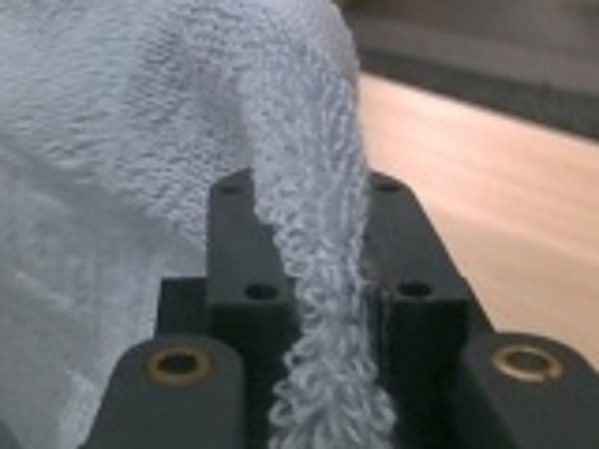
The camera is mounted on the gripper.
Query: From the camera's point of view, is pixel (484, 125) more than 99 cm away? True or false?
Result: False.
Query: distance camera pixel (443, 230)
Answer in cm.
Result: 40.3 cm.
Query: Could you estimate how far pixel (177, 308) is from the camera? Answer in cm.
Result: 8.9 cm.
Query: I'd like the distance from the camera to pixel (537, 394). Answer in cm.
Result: 6.8 cm.
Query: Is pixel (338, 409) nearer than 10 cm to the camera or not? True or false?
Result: True.
